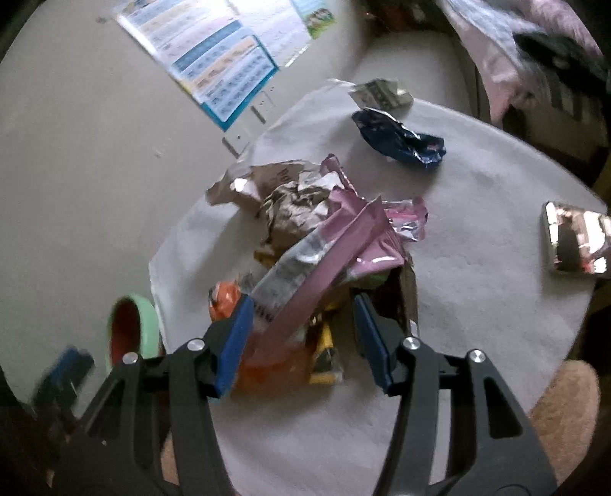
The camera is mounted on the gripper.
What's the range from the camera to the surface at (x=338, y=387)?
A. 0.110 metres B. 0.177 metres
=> B. 0.177 metres
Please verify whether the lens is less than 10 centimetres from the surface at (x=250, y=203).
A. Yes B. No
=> B. No
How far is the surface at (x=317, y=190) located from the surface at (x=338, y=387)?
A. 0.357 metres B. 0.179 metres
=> B. 0.179 metres
